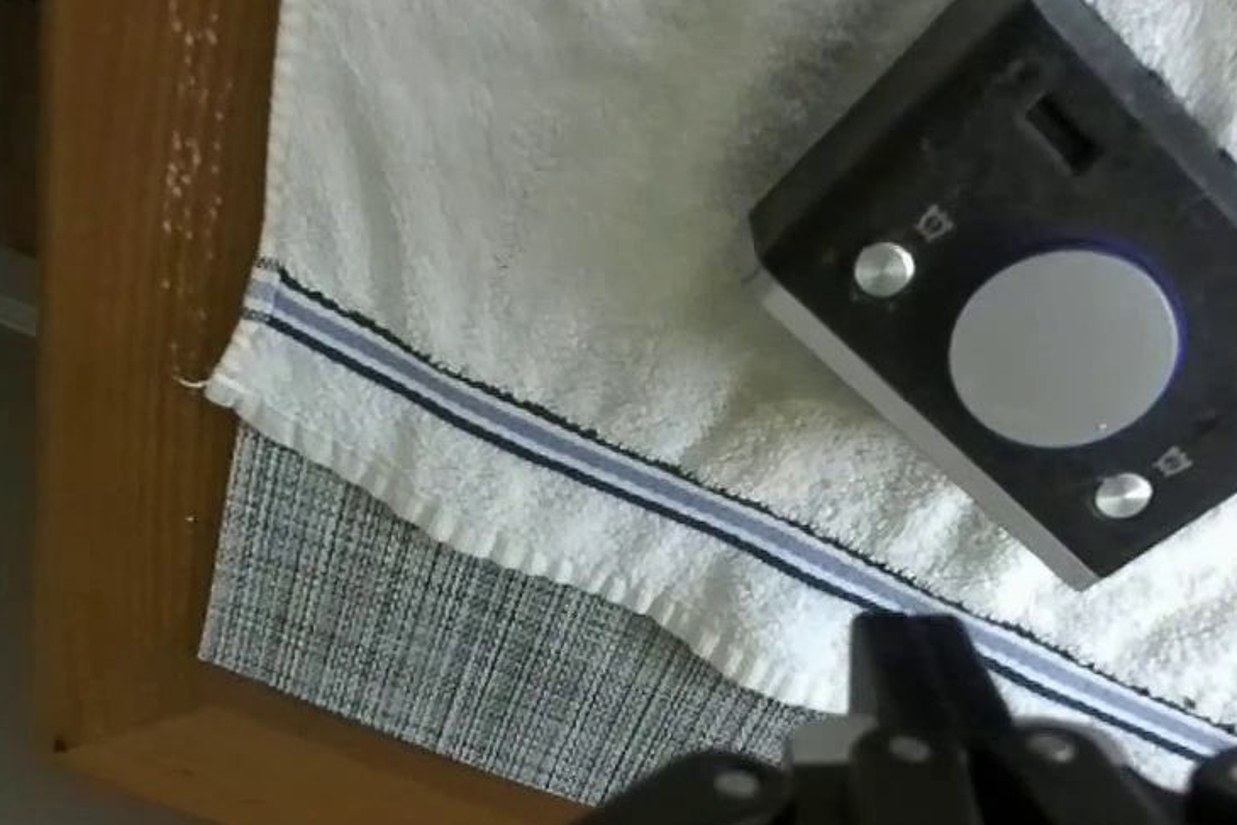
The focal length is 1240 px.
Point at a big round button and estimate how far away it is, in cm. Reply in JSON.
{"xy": [1066, 346], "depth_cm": 21.8}
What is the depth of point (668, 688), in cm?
37.6
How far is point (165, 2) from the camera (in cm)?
28.4
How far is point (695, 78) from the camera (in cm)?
26.7
